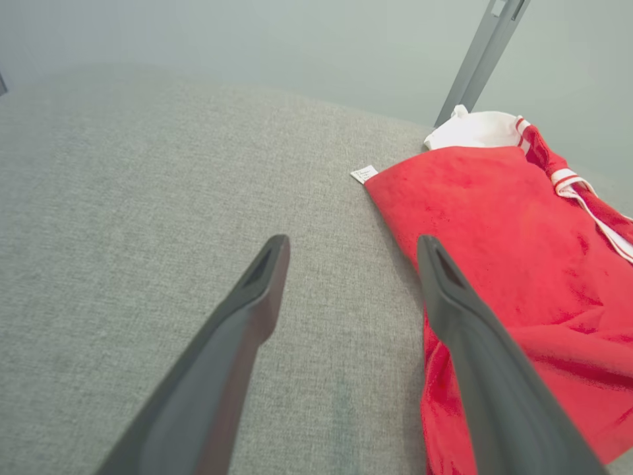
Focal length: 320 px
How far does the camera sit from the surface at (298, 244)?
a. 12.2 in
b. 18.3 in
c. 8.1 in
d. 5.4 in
c.
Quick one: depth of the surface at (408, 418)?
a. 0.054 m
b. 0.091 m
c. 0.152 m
c.
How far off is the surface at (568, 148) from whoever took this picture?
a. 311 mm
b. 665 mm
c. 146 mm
b.
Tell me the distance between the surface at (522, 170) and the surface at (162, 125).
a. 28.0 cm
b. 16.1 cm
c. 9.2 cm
a.
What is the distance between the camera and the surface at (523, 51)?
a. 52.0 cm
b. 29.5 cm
a.
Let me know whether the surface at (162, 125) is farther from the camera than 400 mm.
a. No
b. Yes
a.
